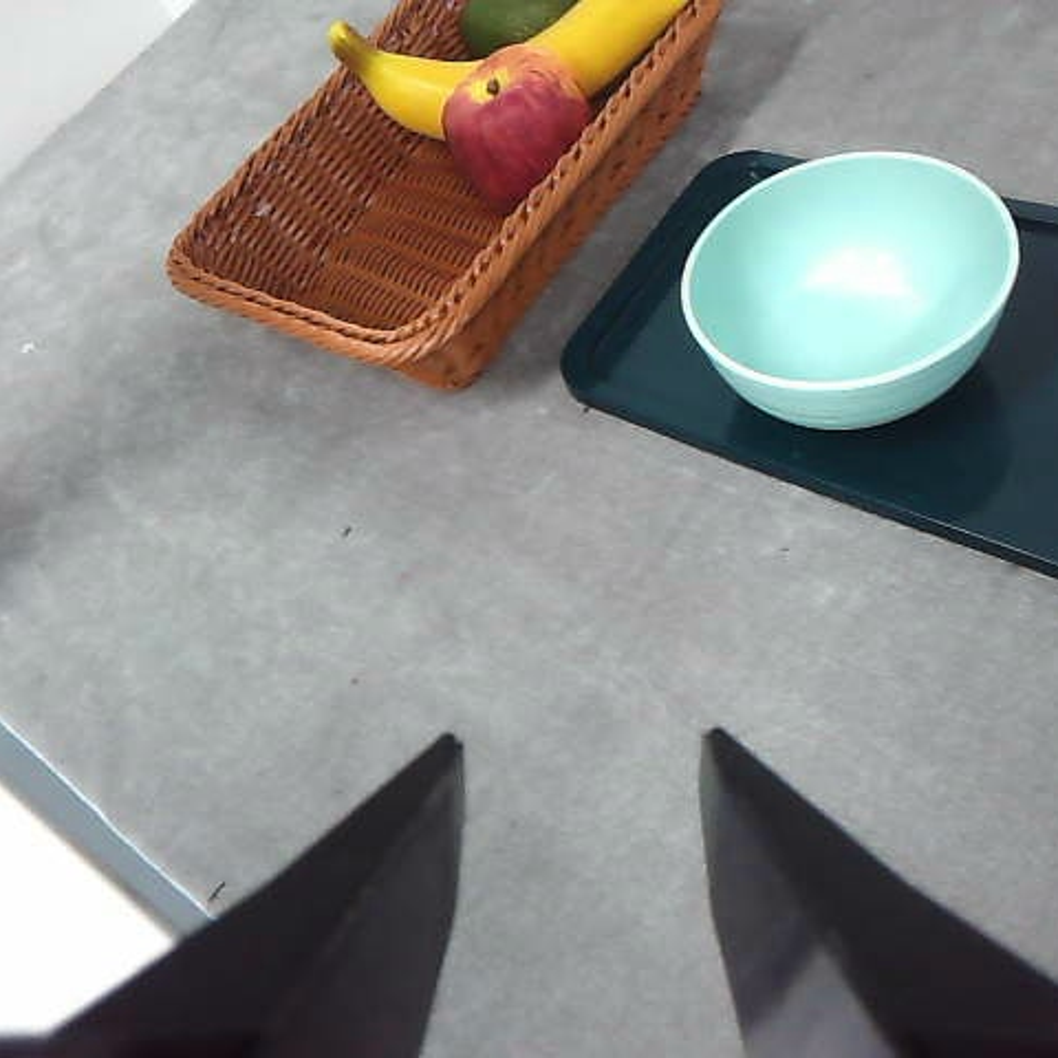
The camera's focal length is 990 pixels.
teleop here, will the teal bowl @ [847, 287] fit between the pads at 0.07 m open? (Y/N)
N
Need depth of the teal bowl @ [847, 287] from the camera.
42.1 cm
